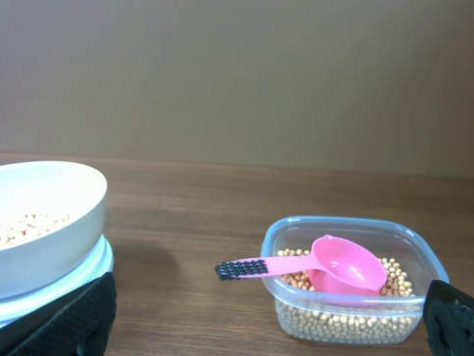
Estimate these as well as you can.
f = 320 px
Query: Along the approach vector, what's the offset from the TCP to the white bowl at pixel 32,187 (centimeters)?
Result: ~24.6 cm
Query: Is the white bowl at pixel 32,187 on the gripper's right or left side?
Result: left
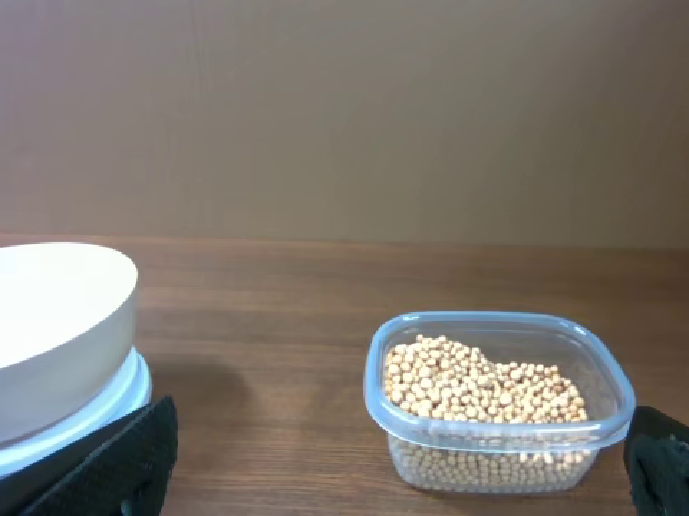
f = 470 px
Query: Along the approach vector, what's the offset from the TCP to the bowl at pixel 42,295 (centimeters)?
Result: ~23.7 cm
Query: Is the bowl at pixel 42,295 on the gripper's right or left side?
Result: left
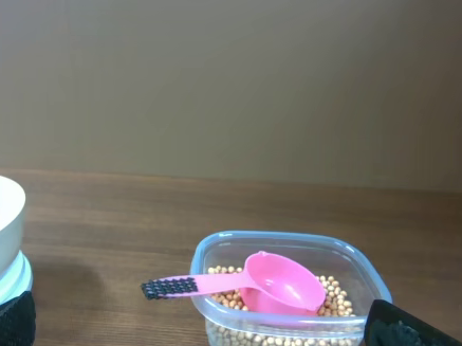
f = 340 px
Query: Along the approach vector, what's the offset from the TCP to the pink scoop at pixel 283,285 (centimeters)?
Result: ~19.0 cm
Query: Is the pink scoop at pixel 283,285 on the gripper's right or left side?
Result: right
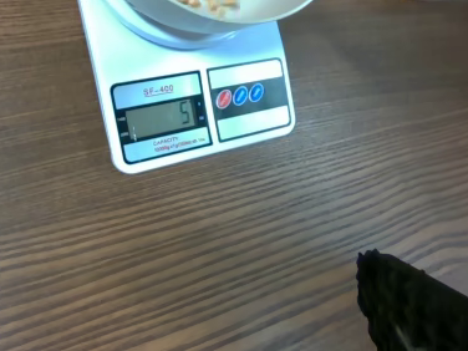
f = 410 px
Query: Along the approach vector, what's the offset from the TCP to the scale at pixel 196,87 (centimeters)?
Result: ~20.6 cm
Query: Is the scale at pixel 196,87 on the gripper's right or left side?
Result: right
